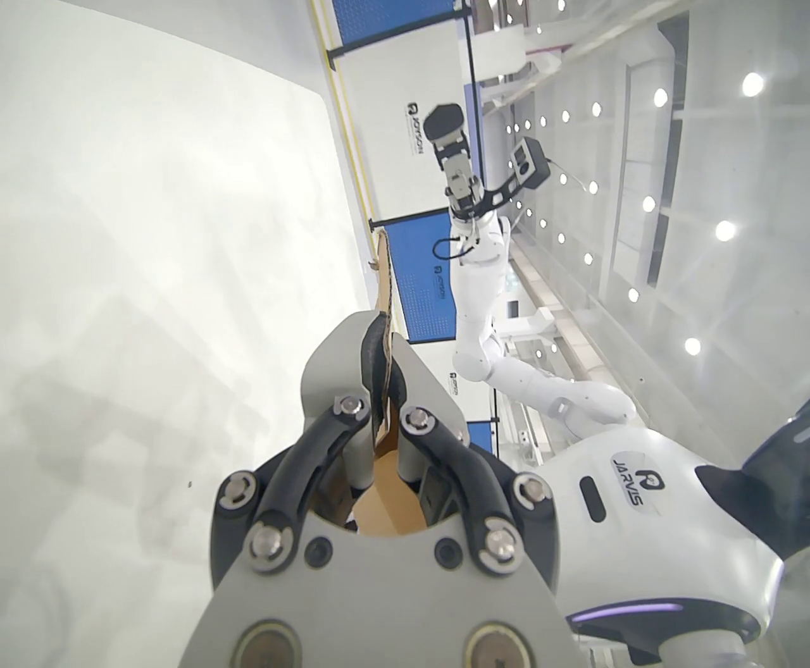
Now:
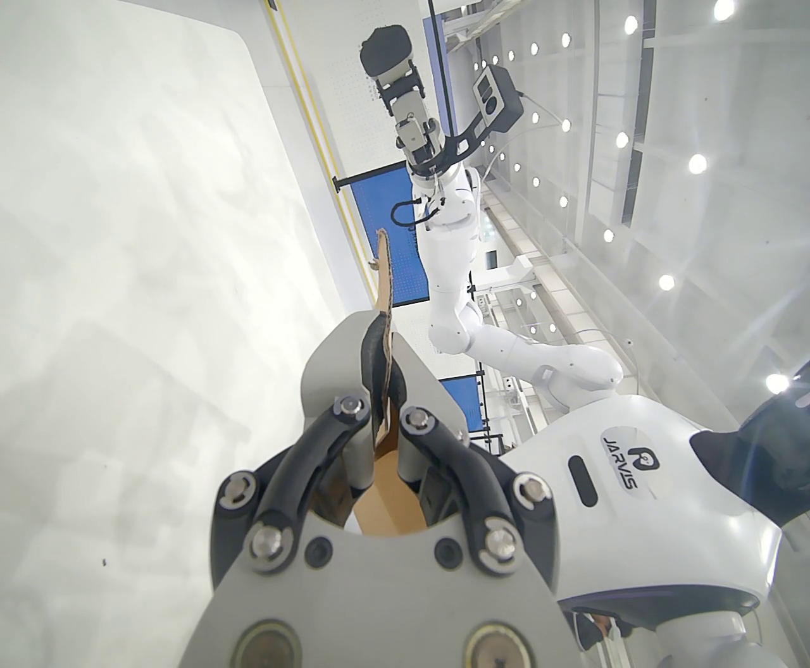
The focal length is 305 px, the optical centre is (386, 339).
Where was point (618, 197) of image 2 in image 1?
[644, 258]
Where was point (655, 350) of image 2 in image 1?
[679, 414]
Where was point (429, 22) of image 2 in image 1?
[470, 88]
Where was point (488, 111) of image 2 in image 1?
[521, 172]
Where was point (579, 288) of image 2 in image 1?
[602, 344]
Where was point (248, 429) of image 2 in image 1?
[295, 411]
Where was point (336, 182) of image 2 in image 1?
[372, 223]
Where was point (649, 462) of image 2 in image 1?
[655, 482]
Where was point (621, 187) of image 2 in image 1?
[646, 249]
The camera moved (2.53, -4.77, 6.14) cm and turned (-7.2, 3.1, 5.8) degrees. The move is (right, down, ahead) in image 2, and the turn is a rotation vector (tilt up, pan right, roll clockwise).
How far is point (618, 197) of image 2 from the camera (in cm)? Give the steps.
In image 1: (644, 258)
Lens distortion: too large to triangulate
Estimated depth ≈ 431.9 cm
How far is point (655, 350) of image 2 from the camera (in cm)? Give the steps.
In image 1: (679, 414)
Lens distortion: too large to triangulate
Estimated depth ≈ 421.7 cm
